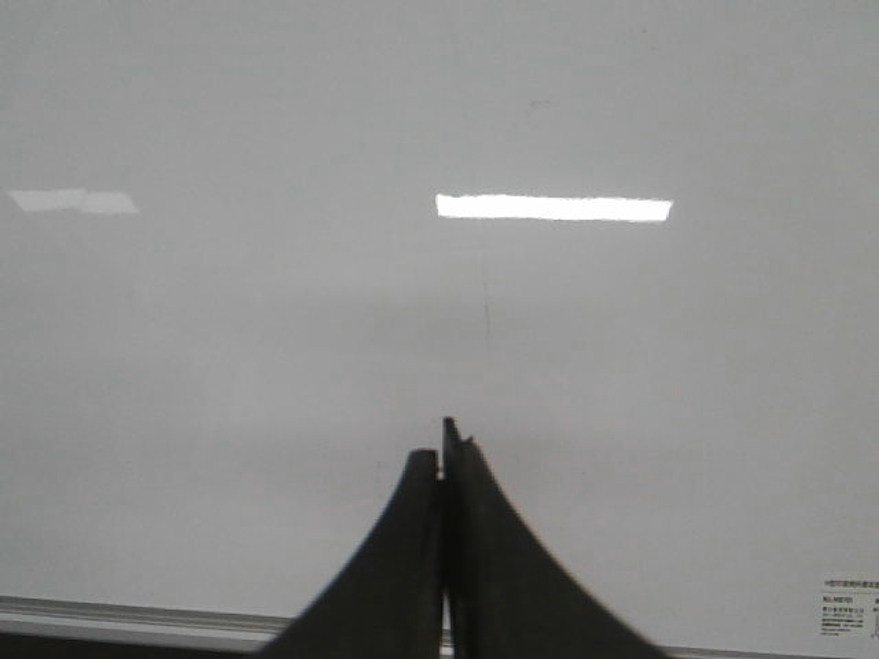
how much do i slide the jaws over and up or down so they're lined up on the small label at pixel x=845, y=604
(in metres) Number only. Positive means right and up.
(+0.181, -0.160)
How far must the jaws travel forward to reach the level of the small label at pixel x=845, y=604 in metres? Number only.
0.145
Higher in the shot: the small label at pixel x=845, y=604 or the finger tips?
the finger tips
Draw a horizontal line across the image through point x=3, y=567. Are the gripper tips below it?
no
